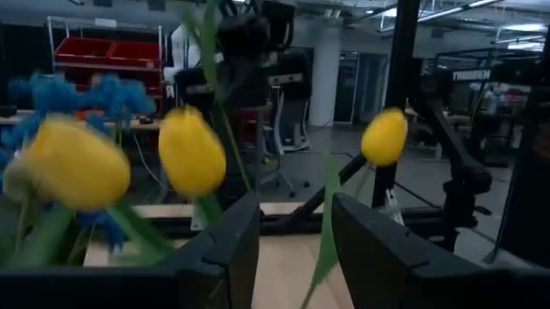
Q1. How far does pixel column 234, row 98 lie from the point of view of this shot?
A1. approx. 0.373 m

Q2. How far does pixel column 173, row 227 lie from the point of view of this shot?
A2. approx. 0.662 m

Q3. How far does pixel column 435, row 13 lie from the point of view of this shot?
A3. approx. 4.954 m

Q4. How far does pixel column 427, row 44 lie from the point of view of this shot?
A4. approx. 5.216 m

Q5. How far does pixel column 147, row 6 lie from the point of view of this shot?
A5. approx. 4.261 m

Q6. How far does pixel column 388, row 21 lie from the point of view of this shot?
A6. approx. 5.412 m

